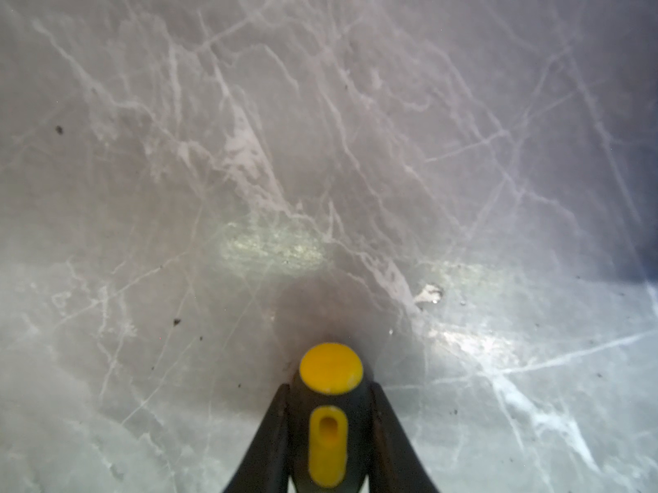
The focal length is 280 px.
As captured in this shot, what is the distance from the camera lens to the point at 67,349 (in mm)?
104

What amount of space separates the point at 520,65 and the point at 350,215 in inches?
2.28

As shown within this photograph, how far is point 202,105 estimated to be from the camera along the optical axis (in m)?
0.08

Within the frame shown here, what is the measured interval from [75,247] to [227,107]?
7.0 centimetres

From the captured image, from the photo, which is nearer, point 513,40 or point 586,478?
point 513,40

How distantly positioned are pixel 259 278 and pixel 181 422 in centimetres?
6.5

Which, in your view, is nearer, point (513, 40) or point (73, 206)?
point (513, 40)

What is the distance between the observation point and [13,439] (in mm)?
117

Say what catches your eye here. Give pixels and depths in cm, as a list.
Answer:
- screwdriver [328,430]: 7.2 cm

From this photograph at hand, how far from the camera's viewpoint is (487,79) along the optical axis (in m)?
0.07

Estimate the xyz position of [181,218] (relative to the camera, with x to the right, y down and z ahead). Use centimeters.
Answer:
(-4.7, -0.8, 8.9)

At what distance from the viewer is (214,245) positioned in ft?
0.29

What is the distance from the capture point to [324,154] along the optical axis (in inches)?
3.17

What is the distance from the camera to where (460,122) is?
75 millimetres

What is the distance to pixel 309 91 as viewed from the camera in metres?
0.08

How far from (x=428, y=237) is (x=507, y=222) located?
0.02m

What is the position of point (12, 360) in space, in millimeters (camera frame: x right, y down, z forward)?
(-121, 41, 108)
